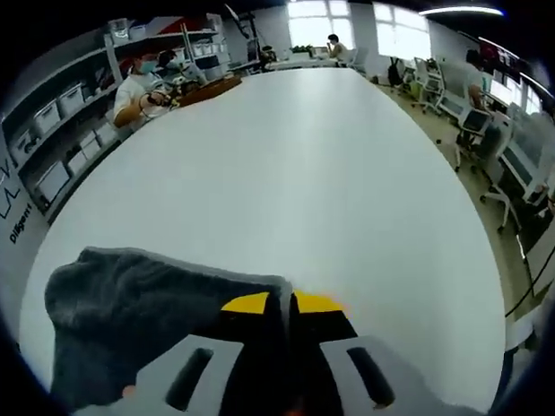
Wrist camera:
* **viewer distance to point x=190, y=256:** 168mm.
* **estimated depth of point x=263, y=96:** 571mm.
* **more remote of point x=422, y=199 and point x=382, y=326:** Point x=422, y=199.
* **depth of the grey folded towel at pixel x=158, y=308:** 113mm.
